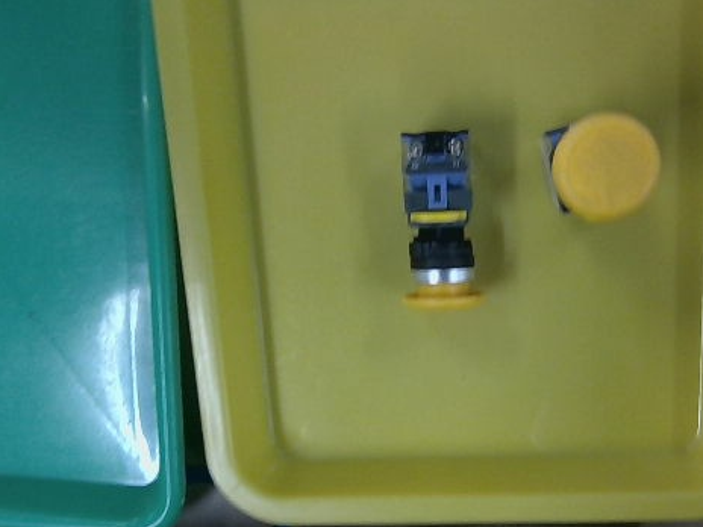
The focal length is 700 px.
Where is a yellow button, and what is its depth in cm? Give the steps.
Pixel: (605, 156)
Opposite edges: (552, 167), (659, 167)
Apparent size = 659 - 552 = 107 px
True size ≈ 3.8 cm
Distance = focal length × true size / apparent size = 700 × 3.8 / 107 = 24.9 cm
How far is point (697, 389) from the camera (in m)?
0.338
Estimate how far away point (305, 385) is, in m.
0.356
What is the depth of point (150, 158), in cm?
31.3
